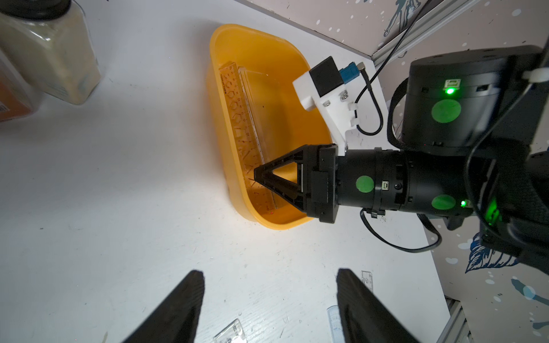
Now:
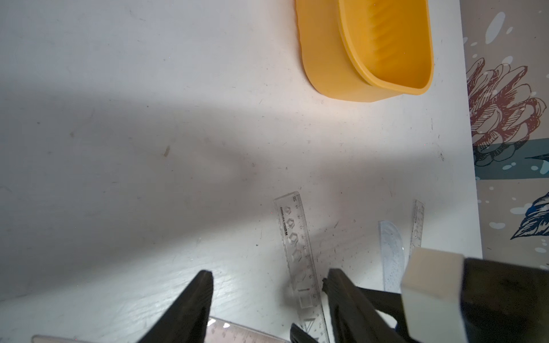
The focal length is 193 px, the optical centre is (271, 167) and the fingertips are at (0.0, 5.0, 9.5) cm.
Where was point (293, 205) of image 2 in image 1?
[234, 334]
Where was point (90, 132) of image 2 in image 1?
out of view
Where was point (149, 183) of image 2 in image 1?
out of view
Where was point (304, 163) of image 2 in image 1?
[242, 288]
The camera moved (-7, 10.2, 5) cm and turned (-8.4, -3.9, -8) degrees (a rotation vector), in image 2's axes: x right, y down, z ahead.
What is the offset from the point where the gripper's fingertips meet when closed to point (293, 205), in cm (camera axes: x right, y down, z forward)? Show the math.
Same point in image 1: (234, 334)
Lens distortion: small, but non-square pixels can throw off triangulation
Depth ≈ 19.5 cm
Right of the camera ≈ 2.3 cm
Down from the camera ≈ 3.6 cm
Offset = (right, down, depth) − fingertips = (2.3, 3.6, 19.5) − (0.0, 5.0, 9.5) = (2.3, -1.4, 10.0) cm
Between the fingers? no
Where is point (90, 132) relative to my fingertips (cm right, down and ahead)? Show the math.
Same point in image 1: out of view, so can't triangulate
Depth ≈ 12.1 cm
Right of the camera = (x − centre x) × depth ÷ focal length = (90 − 271) × 12.1 ÷ 193 = -11.3 cm
Down from the camera = (y − centre y) × depth ÷ focal length = (132 − 167) × 12.1 ÷ 193 = -2.2 cm
Offset = (right, down, depth) − fingertips = (-11.3, -2.2, 12.1) − (0.0, 5.0, 9.5) = (-11.3, -7.2, 2.6) cm
Between the fingers? no
